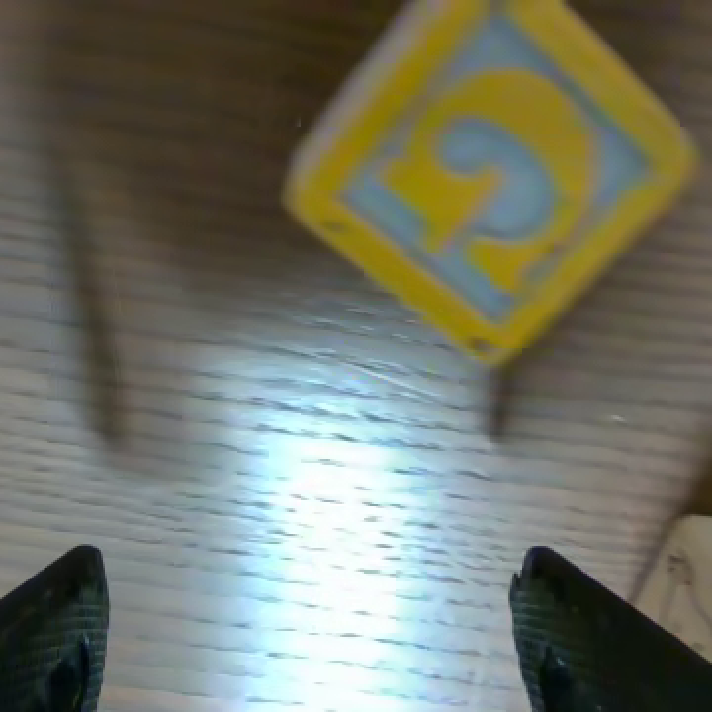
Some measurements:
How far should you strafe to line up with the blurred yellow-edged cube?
right by 19 millimeters
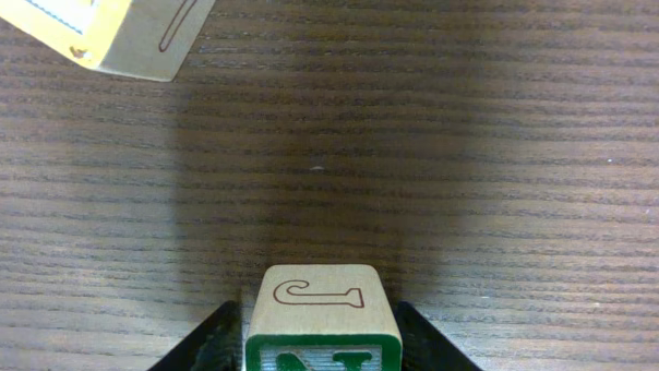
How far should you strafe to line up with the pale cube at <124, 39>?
left by 29 millimeters
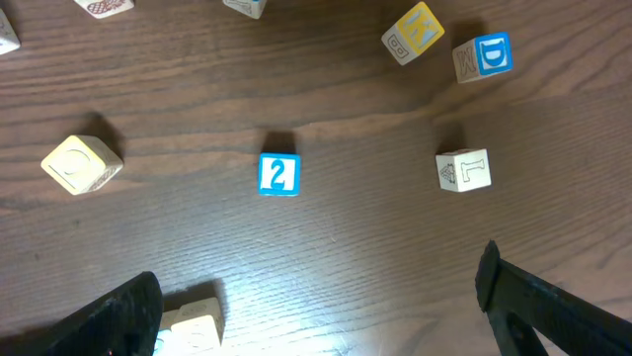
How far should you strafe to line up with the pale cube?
left by 155 millimeters
